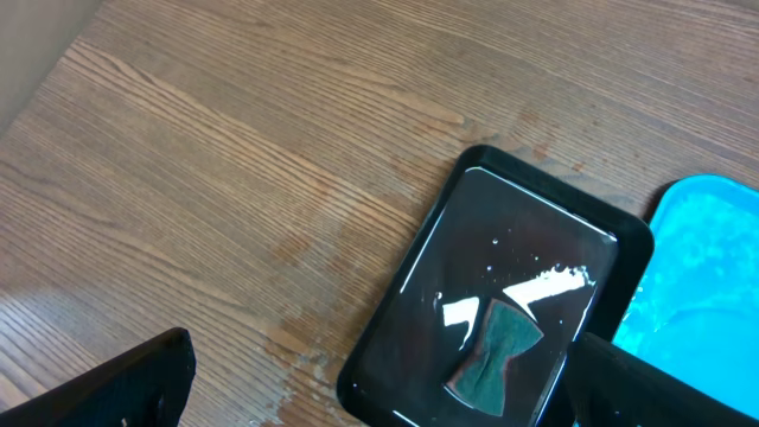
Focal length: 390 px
Input: How far forward of the tool tip is the wet black tray at (497,227), along the tool axis? Use a full sentence.
Output: The wet black tray at (497,227) lies ahead of the gripper tips, along the gripper axis, by 26.8 cm.
Input: In the direction the gripper is pointing, how far off is the dark green sponge at (493,348)? Use a full sentence.
Output: The axial distance from the jaws to the dark green sponge at (493,348) is 19.9 cm.
Input: Which way, and how far, should the hand shift sideways to be centered on the dark green sponge at (493,348)? Use a full sentence.
Output: For the fingers to line up with the dark green sponge at (493,348), the hand should shift 10.6 cm to the right.
Input: How far do the fingertips need to slide left or right to match up with the wet black tray at (497,227)? Use a full sentence.
Output: To be in line with the wet black tray at (497,227), the fingertips should slide 11.6 cm to the right.
